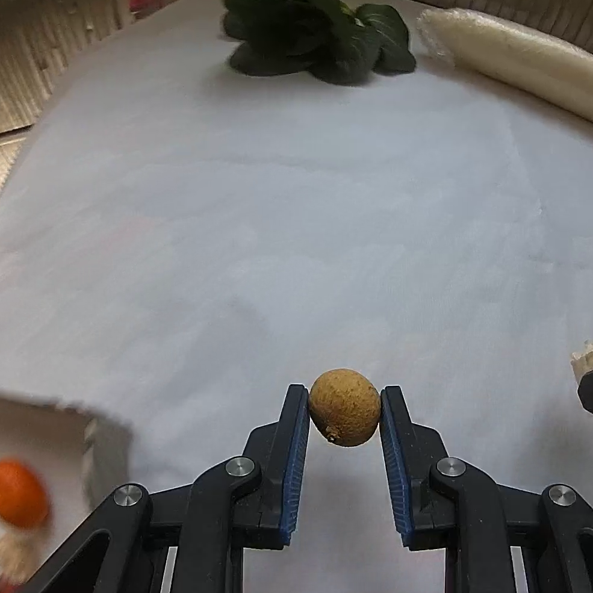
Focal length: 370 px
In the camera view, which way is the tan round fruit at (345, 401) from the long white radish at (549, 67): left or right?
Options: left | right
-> left
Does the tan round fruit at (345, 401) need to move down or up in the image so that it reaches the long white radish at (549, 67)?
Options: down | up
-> up
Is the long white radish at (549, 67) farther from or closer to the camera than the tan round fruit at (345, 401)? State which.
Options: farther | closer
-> farther
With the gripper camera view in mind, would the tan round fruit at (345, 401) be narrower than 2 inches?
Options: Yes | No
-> Yes
